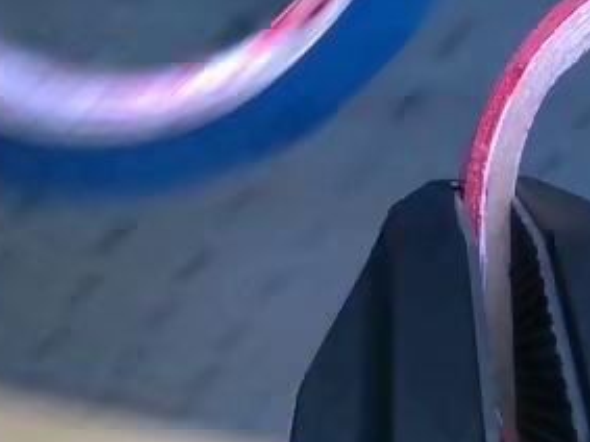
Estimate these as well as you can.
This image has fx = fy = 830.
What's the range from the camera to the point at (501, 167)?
8.5 cm

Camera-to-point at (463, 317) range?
6.9 cm

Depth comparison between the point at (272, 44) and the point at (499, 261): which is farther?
the point at (272, 44)

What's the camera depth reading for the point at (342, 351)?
6.9 cm

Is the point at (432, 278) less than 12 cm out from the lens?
yes

